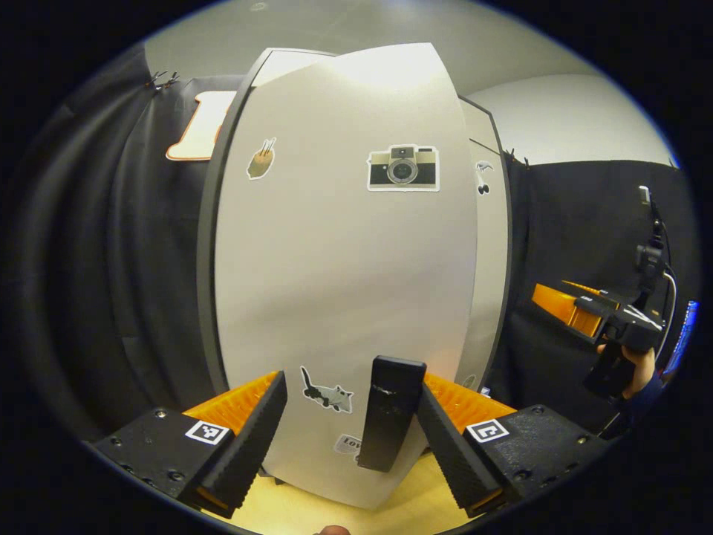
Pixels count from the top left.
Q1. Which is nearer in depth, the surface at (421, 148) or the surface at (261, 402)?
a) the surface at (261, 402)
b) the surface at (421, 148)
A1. a

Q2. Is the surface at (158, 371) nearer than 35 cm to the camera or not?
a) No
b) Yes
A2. a

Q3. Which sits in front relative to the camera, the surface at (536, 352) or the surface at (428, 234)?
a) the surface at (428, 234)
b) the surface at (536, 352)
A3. a

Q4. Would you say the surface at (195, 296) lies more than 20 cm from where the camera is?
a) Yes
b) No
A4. a

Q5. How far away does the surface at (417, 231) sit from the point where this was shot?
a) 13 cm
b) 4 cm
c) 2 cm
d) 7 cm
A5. a

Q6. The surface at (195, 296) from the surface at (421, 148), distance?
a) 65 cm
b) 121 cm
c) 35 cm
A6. a

